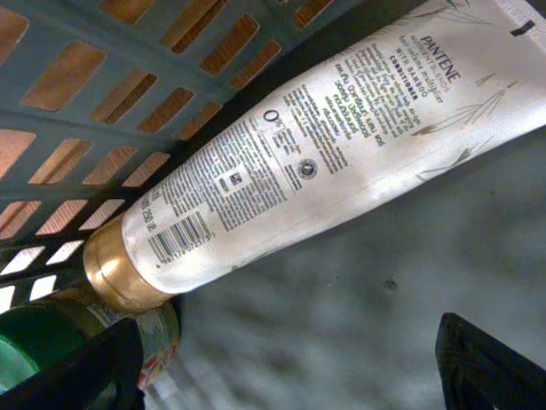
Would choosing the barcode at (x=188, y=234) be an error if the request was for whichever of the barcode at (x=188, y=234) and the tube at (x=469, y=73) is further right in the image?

Yes

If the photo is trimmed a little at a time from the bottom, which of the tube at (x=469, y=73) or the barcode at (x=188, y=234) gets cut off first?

The barcode

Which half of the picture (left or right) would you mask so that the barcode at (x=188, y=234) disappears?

Left

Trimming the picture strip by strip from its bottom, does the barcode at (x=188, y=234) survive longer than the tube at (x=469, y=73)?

No

